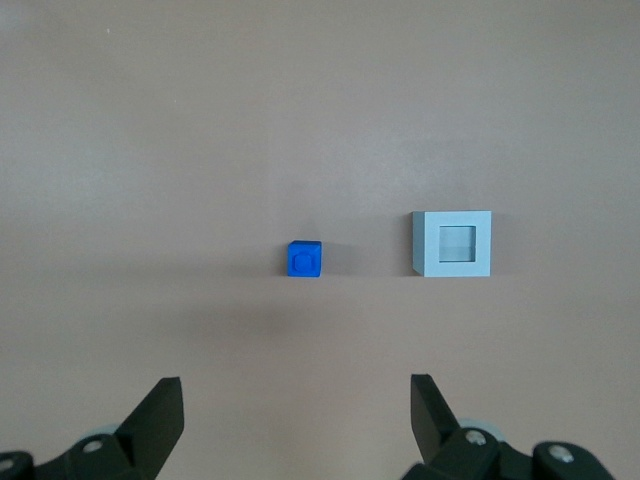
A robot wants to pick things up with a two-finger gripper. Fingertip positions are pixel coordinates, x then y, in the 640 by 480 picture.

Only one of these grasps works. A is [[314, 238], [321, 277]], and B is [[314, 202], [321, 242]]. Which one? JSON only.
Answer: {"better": "A", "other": "finger_hits_object"}

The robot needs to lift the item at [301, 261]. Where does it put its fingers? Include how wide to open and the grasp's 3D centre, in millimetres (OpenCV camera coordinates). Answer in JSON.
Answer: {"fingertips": [[282, 258], [327, 258]], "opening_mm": 67, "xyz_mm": [-29, 27, 570]}

